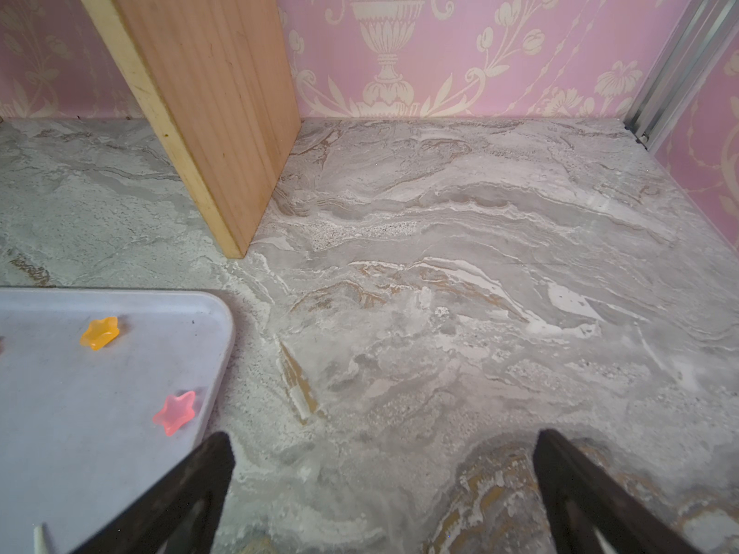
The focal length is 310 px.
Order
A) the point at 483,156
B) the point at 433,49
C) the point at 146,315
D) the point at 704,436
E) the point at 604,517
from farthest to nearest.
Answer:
the point at 433,49 > the point at 483,156 > the point at 146,315 > the point at 704,436 > the point at 604,517

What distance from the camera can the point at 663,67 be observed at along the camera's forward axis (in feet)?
1.11

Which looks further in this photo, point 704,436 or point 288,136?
point 288,136

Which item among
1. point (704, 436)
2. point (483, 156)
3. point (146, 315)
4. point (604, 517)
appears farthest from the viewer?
point (483, 156)

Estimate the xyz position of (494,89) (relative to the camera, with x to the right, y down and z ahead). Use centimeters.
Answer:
(15.6, -21.7, 37.8)

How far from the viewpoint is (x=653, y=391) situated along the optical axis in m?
0.17

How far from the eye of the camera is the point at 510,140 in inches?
13.23

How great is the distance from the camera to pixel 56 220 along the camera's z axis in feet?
0.94

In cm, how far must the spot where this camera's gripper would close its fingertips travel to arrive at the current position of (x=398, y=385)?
8.9

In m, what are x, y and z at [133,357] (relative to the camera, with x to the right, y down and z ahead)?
(-0.146, 0.046, 0.197)

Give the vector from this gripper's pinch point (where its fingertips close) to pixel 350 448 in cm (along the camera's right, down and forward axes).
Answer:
(-1.3, 3.5, 6.9)

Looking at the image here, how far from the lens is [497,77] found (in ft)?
1.21

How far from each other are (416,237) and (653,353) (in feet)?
0.56

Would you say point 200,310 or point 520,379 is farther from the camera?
point 200,310

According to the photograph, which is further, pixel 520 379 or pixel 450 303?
pixel 450 303

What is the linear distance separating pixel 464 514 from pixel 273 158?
286 mm

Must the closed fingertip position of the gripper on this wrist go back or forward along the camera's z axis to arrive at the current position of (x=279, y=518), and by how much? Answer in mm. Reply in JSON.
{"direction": "forward", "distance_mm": 53}

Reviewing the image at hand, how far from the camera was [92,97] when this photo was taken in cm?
42.2

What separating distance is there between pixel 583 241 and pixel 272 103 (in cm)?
29.0

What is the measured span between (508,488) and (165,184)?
14.20 inches

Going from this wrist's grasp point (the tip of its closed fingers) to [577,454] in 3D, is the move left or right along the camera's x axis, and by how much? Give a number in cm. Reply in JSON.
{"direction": "right", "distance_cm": 5.1}

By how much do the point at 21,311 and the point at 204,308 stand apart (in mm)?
129

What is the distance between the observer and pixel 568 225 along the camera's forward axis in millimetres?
256

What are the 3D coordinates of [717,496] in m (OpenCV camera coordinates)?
(0.166, 0.097, 0.145)

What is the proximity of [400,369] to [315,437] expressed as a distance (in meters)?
0.06

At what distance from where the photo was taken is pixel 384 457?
162 millimetres

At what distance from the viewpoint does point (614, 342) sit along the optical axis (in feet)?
0.63
